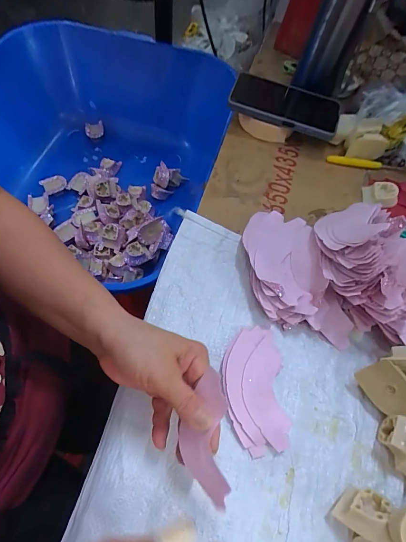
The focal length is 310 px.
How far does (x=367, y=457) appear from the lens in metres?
0.298

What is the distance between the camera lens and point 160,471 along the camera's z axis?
0.883 ft

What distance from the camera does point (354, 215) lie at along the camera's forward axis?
38.6 centimetres

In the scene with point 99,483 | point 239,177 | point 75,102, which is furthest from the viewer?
point 75,102

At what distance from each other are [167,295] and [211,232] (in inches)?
4.03

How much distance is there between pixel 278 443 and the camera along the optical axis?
0.294 m

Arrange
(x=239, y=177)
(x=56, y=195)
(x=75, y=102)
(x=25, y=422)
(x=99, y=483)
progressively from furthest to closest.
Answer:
(x=75, y=102), (x=56, y=195), (x=239, y=177), (x=25, y=422), (x=99, y=483)

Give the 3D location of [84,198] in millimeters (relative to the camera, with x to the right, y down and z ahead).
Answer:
(-267, -154, 706)

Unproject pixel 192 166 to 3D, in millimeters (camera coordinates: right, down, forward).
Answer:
(-29, -246, 807)

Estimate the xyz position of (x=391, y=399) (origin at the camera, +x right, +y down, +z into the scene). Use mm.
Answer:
(191, 133, 307)

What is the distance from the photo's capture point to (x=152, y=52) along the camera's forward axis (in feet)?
2.489

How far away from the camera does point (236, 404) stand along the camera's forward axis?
30.7 cm

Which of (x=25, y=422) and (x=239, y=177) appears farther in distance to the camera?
(x=239, y=177)

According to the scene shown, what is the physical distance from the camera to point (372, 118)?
0.505m

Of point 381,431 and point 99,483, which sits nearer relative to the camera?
point 99,483

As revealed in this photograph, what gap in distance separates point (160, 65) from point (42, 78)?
0.260 m

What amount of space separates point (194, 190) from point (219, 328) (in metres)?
0.471

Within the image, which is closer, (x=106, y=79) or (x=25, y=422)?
(x=25, y=422)

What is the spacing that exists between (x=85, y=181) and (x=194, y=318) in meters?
0.497

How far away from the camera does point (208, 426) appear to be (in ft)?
0.727

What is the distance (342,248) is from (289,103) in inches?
12.80

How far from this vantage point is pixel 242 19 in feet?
4.532

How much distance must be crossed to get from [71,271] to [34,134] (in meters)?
0.609
